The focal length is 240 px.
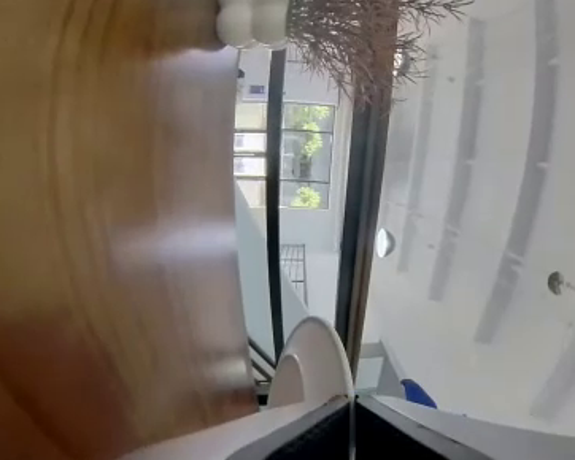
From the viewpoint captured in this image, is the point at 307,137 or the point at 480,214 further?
the point at 307,137

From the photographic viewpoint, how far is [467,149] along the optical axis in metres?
3.339

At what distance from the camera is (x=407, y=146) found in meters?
5.157

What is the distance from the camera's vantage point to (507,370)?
1.897 metres

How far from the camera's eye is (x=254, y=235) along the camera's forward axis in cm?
209.8

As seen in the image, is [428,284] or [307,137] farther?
[307,137]

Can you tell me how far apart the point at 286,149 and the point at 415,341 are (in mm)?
6091

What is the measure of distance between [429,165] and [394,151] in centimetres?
153.4

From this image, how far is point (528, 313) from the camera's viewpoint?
183.6 centimetres

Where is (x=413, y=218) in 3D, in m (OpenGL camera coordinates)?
(2.846, 0.360, -5.046)

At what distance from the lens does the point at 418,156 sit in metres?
4.663

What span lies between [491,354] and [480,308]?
0.728 m

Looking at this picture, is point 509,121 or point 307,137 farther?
point 307,137

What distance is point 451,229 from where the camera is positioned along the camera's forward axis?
3.695 meters

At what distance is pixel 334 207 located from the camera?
7.098 meters

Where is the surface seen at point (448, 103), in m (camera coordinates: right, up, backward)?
(2.845, 2.554, -3.770)

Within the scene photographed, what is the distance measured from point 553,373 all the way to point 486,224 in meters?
2.285
